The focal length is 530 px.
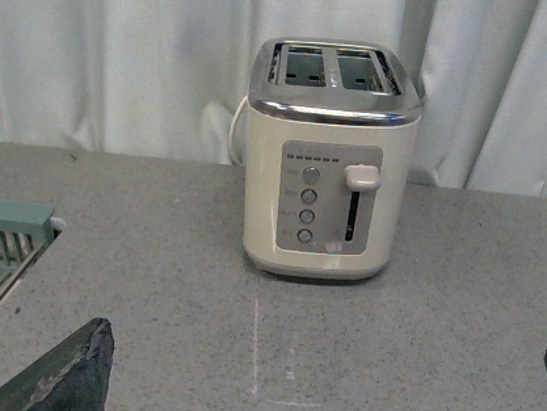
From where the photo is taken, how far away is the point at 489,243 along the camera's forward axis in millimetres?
606

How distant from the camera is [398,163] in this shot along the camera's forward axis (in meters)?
0.448

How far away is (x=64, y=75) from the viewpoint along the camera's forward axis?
714 mm

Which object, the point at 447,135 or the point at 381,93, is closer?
the point at 381,93

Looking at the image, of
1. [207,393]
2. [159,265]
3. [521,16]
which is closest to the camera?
[207,393]

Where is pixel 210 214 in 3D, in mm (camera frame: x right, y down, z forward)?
(-75, 12, 628)

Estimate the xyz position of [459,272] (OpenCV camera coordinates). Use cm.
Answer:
(19.8, 7.1, 55.1)

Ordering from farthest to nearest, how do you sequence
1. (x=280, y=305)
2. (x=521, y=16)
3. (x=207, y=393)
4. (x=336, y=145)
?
(x=521, y=16), (x=280, y=305), (x=336, y=145), (x=207, y=393)

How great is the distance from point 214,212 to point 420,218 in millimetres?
255

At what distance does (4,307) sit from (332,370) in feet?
0.980

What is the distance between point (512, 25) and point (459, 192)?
21.7 centimetres

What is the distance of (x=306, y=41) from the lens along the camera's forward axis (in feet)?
2.005

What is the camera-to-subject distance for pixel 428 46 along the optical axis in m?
0.617

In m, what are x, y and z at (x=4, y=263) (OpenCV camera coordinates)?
(-0.321, 0.069, 0.621)

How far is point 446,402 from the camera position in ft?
1.296

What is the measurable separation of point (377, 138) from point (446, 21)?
251 mm

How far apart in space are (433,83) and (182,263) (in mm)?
363

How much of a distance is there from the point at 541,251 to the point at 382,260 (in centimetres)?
22.4

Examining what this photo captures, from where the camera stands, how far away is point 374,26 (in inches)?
24.29

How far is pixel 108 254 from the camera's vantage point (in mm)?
548

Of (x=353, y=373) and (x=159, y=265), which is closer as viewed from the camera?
(x=353, y=373)

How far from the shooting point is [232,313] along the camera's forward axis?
474mm

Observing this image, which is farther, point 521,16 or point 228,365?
point 521,16
